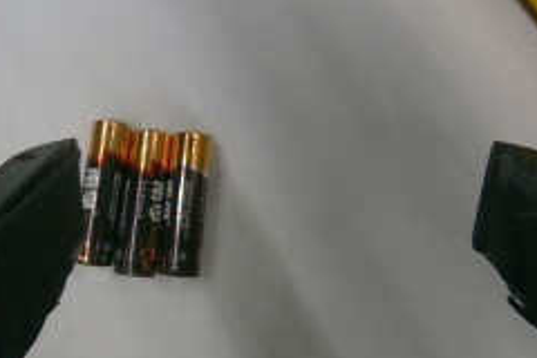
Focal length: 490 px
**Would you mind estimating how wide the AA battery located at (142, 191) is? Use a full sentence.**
Edge to edge, the AA battery located at (142, 191) spans 1.3 centimeters.

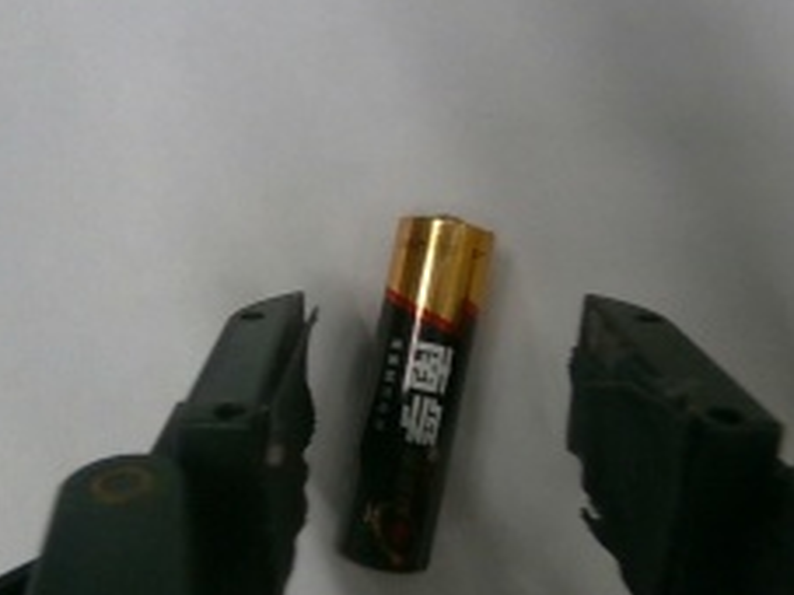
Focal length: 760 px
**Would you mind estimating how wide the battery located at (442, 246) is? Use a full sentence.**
Edge to edge, the battery located at (442, 246) spans 1.2 centimeters.

